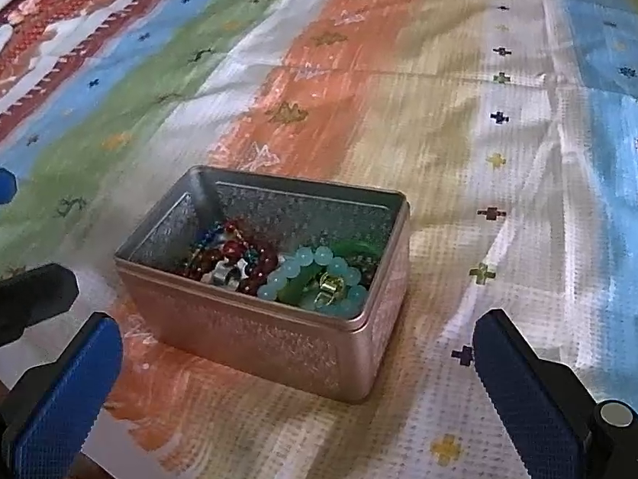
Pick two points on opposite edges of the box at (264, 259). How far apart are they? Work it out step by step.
Real size ≈ 11.2 cm
Endpoints: (233, 366), (288, 178)
Size in the image = √((288 - 233)² + (366 - 178)²) = 196 px
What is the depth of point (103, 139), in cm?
43.7
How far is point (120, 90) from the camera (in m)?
0.509
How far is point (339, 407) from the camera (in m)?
0.223
